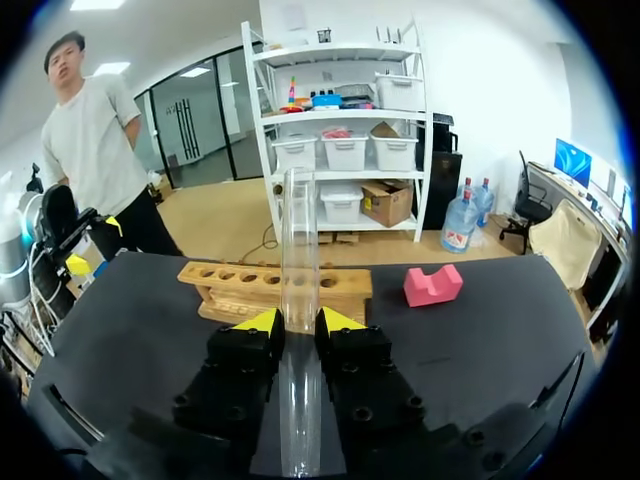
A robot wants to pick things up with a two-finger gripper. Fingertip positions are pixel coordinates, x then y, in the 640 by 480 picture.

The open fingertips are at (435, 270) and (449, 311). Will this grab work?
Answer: Yes

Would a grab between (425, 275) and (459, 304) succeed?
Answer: Yes

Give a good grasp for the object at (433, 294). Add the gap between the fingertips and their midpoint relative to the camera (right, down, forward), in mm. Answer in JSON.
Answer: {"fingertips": [[424, 272], [437, 312]], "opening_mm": 83, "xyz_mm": [186, 87, 269]}

